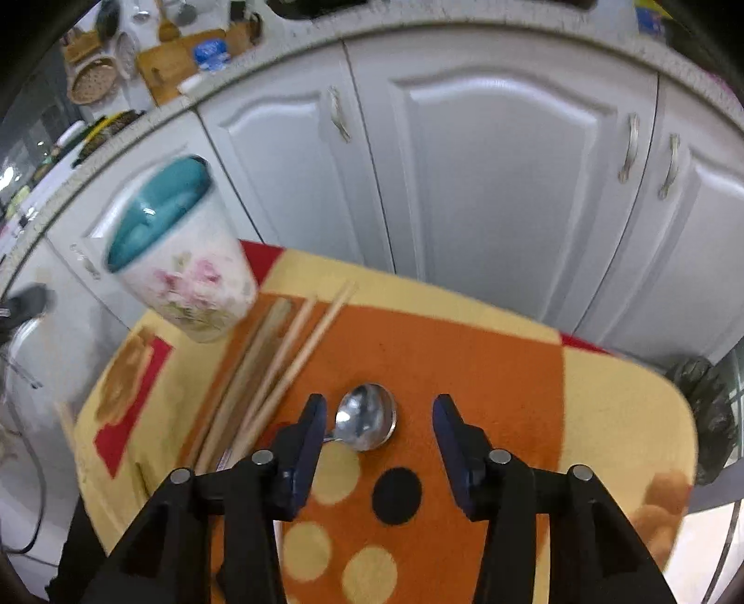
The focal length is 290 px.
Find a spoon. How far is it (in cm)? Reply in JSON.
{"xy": [368, 416], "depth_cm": 14.9}
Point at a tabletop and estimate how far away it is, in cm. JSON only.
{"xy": [614, 418], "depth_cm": 13.2}
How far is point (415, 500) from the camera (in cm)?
13.7
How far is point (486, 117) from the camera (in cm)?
29.4
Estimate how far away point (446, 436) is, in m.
0.094
